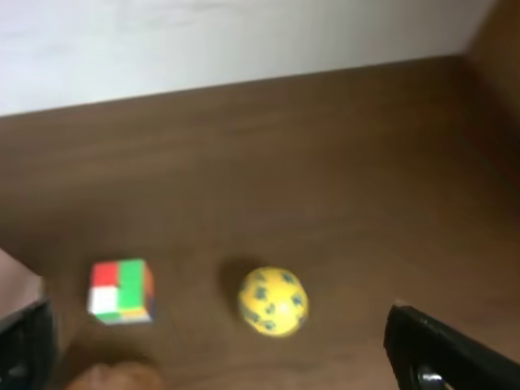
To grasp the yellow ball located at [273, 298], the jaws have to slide right.
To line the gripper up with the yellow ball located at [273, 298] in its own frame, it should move 43 millimetres right and 153 millimetres down.
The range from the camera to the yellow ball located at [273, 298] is 326 millimetres.
